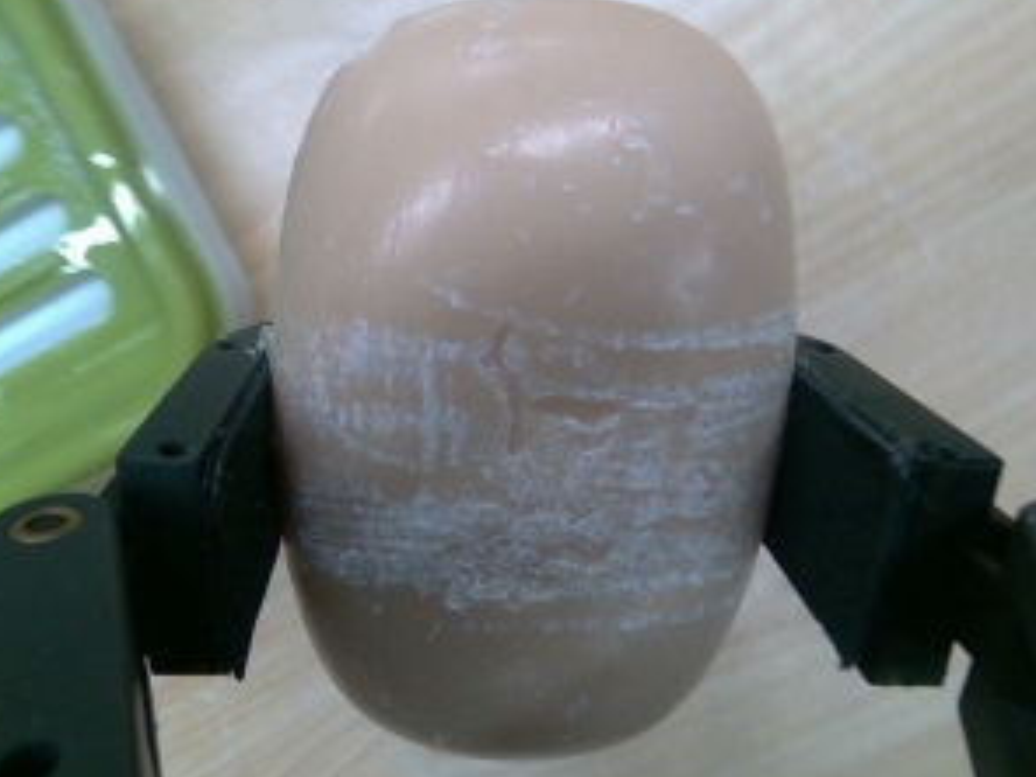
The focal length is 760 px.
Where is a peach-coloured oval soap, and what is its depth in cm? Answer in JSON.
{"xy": [533, 313], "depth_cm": 6.9}
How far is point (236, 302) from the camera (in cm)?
13.9
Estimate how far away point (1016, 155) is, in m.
0.15
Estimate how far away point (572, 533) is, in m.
0.08
